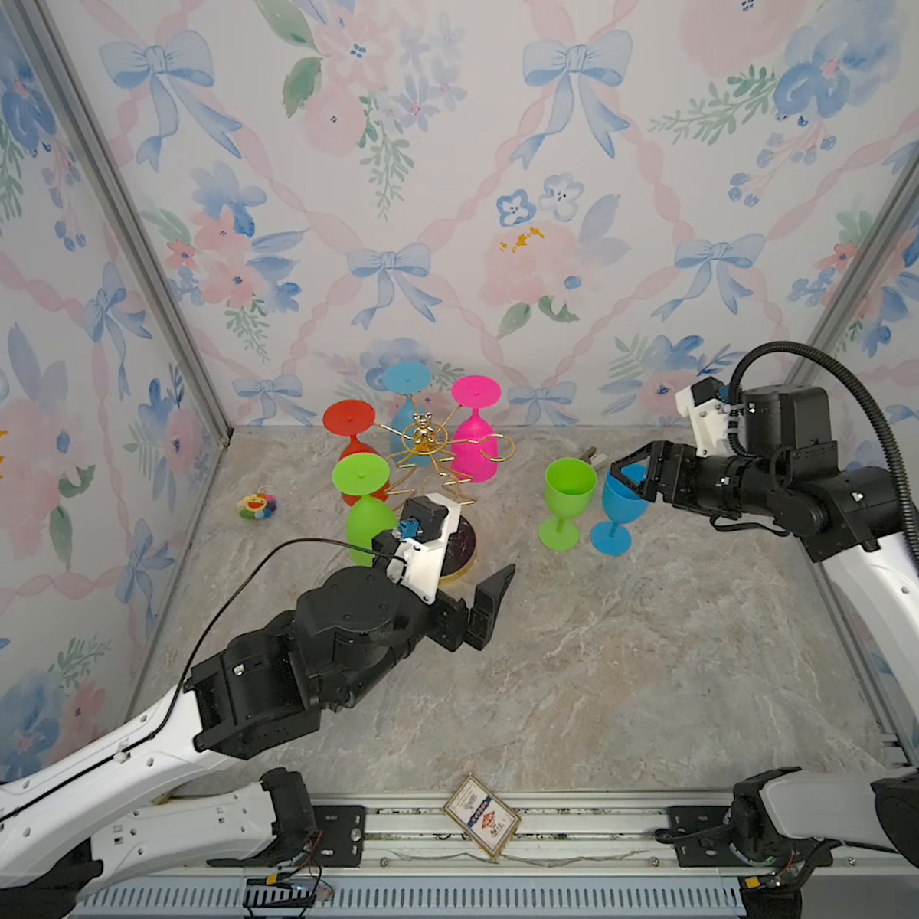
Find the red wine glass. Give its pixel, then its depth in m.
(351, 417), 0.827 m
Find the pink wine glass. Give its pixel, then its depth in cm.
(475, 441), 81.3 cm
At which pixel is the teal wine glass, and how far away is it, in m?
(407, 379), 0.881 m
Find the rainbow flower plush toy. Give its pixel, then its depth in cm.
(254, 505), 108.5 cm
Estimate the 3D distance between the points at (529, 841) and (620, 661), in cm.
29.5
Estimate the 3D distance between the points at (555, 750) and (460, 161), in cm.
88.5
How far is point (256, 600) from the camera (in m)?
0.982
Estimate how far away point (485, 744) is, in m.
0.836
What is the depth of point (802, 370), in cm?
111.8
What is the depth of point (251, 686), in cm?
43.5
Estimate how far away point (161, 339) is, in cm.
103.7
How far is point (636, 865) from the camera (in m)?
0.746
